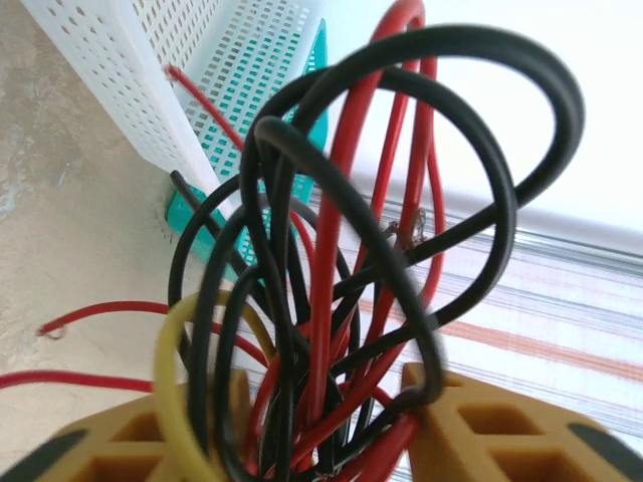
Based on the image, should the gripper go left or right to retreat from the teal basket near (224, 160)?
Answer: Right.
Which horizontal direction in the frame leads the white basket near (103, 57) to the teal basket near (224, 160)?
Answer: Right.
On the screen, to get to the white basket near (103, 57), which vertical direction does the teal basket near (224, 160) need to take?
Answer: Up.
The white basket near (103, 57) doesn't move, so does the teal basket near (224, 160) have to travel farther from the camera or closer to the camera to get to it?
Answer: Closer.
